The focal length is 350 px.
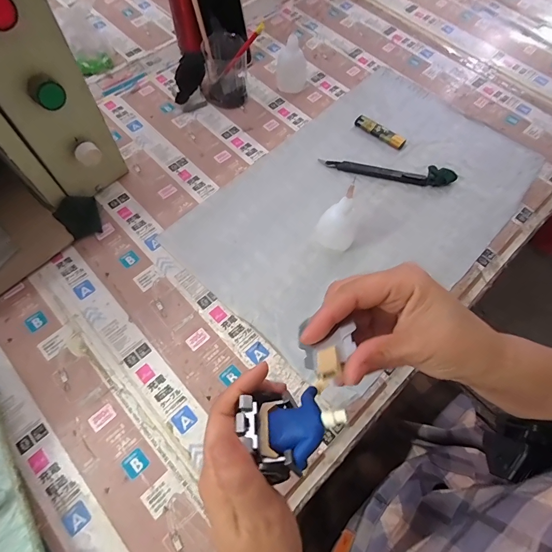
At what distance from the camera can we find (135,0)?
25.63 inches

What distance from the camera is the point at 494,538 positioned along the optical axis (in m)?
0.20

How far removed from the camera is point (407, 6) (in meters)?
0.65

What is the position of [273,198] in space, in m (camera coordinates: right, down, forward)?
(-0.003, -0.102, 0.458)

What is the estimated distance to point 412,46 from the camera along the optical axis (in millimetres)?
609

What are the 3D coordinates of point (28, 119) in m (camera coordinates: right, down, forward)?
(-0.247, -0.156, 0.346)

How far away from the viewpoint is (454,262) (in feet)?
1.42

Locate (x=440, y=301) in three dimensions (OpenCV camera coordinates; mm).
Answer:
(97, 15, 204)

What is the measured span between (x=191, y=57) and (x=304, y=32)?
0.23 meters

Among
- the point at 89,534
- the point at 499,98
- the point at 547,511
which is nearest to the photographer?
the point at 547,511

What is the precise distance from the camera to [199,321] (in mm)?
385

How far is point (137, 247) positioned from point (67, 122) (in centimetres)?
15.2

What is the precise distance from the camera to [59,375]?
1.157 ft

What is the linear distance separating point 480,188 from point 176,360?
452 mm

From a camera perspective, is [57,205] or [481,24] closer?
[57,205]

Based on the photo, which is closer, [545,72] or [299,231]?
[299,231]

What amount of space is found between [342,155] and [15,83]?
377 mm

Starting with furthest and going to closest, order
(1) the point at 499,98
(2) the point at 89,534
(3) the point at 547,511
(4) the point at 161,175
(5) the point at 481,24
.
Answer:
(5) the point at 481,24
(1) the point at 499,98
(4) the point at 161,175
(2) the point at 89,534
(3) the point at 547,511

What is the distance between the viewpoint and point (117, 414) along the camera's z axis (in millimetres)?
339

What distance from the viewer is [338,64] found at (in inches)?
23.15

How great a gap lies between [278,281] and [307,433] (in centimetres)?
23.2

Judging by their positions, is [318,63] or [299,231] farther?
[318,63]

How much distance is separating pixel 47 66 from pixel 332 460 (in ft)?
1.52
